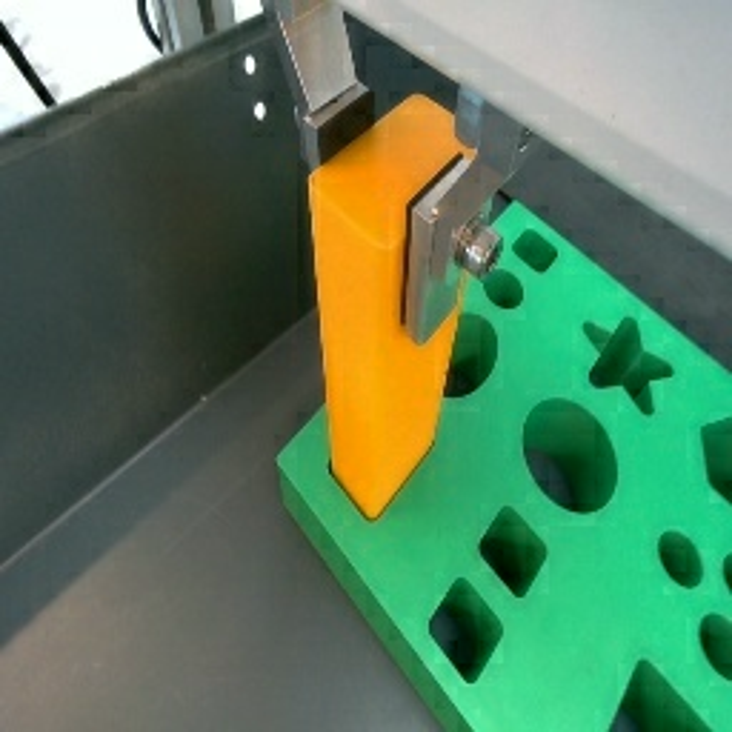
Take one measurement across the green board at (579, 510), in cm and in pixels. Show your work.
Real span ~ 23.2 cm
Edge pixels: (418, 684), (716, 364)
Span in the image = sqrt((716 - 418)**2 + (684 - 364)**2) = 437 px
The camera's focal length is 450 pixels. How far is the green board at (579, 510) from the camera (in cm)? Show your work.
Distance = focal length * real span / span in the image = 450 * 23.2 / 437 = 23.9 cm
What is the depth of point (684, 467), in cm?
24.2
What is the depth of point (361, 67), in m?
0.28
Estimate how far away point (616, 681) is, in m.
0.20
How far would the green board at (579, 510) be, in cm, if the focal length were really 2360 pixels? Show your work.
Distance = focal length * real span / span in the image = 2360 * 23.2 / 437 = 125.3 cm
